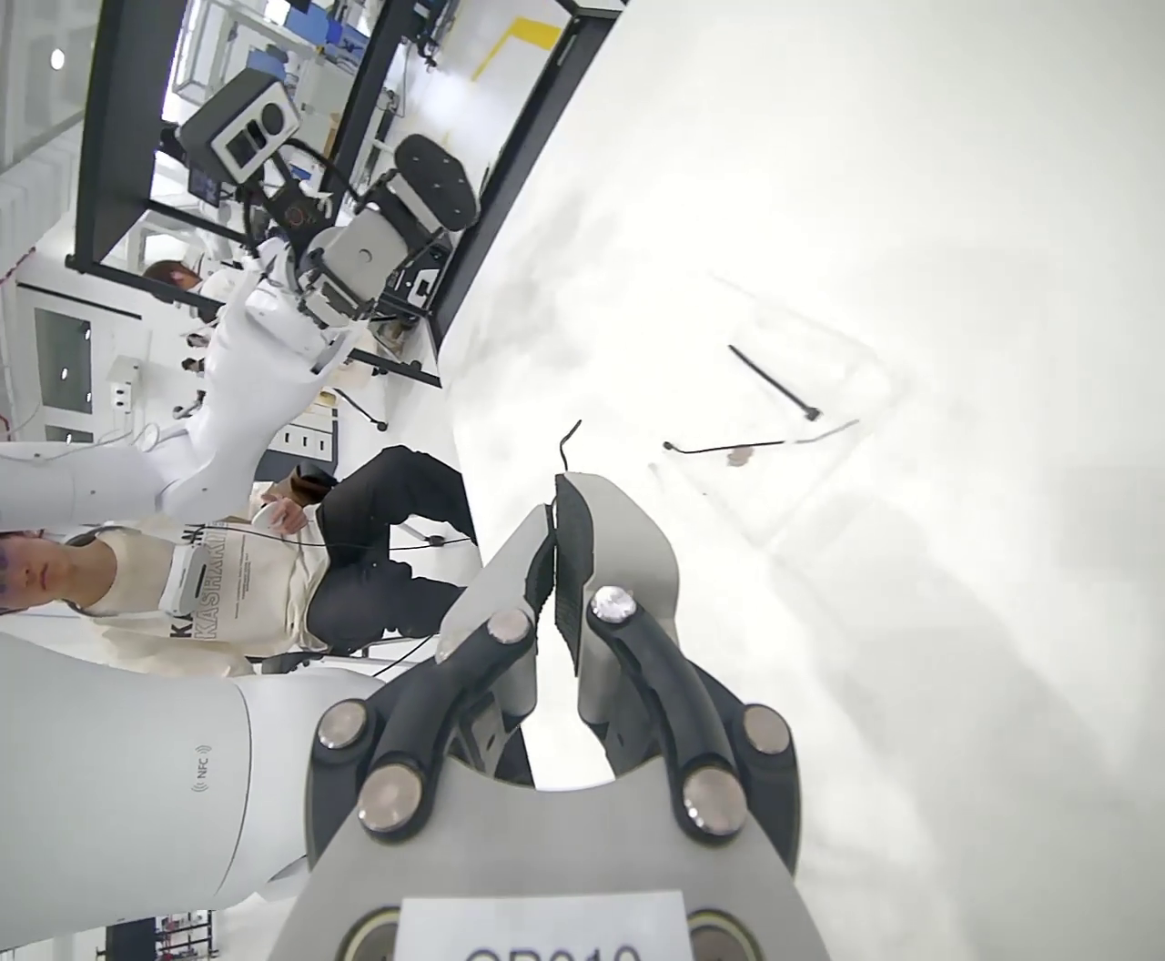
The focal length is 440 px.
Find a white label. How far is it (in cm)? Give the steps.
Location: (601, 925)
Endpoints: (400, 926), (687, 926)
Apparent size = 687 - 400 = 287 px
Actual size ~ 3.3 cm
Depth = focal length * actual size / apparent size = 440 * 3.3 / 287 = 5.1 cm
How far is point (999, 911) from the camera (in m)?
0.123
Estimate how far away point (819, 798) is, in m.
0.173
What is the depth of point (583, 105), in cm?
38.9
